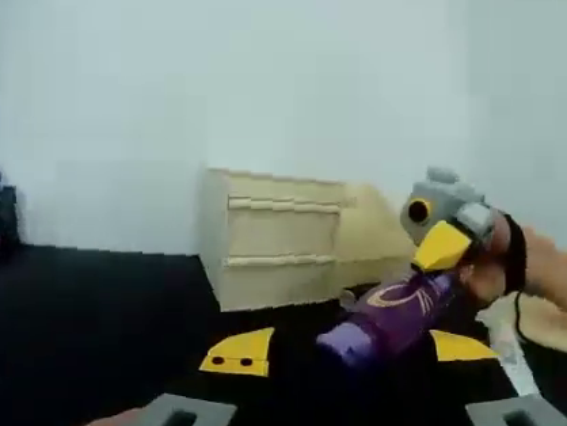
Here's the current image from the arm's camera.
<question>Does the surface at column 288, row 292 lie beyond 0.13 meters of the camera?
(A) Yes
(B) No</question>
<answer>A</answer>
<question>Give me the depth of the surface at column 232, row 369.
(A) 0.042 meters
(B) 0.022 meters
(C) 0.082 meters</question>
<answer>C</answer>
<question>distance camera the surface at column 266, row 238
(A) 0.297 meters
(B) 0.206 meters
(C) 0.099 meters
(D) 0.142 meters</question>
<answer>A</answer>
<question>Of the surface at column 208, row 102 and the surface at column 414, row 120, which sits deeper in the scene?
(A) the surface at column 208, row 102
(B) the surface at column 414, row 120</question>
<answer>B</answer>
<question>Which one is more distant from the lens: the surface at column 102, row 281 or the surface at column 381, row 328?
(A) the surface at column 102, row 281
(B) the surface at column 381, row 328</question>
<answer>A</answer>
